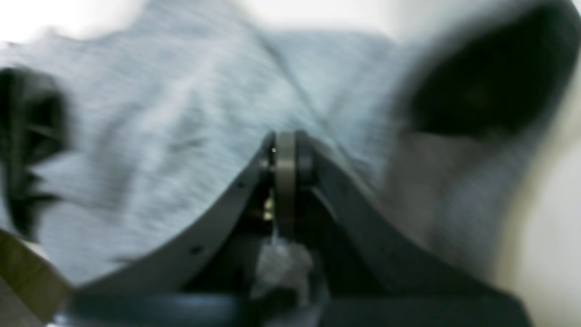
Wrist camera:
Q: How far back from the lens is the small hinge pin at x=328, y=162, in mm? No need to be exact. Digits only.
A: Can't see any small hinge pin
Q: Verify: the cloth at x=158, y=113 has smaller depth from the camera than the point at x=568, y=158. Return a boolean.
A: False
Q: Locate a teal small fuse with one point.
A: Teal small fuse not visible
